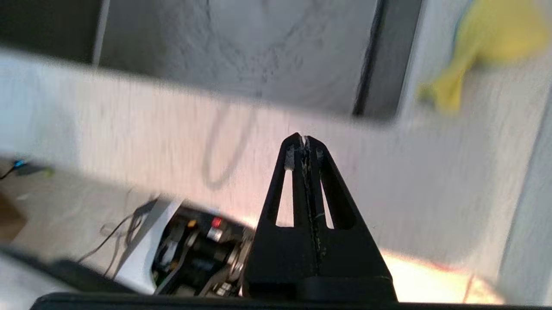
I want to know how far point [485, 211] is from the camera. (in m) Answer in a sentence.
Point [485, 211] sits 0.229 m from the camera.
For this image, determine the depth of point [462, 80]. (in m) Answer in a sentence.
Seen from the camera, point [462, 80] lies at a depth of 0.229 m.
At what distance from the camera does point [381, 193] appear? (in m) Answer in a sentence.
The distance from the camera to point [381, 193] is 0.238 m.
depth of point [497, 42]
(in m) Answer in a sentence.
From the viewpoint of this photo, point [497, 42] is 0.211 m away.
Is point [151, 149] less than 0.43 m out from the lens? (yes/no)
yes
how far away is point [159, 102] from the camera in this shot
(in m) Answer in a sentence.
Looking through the camera, point [159, 102] is about 0.262 m away.
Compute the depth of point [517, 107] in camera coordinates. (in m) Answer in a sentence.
The camera is separated from point [517, 107] by 0.224 m.
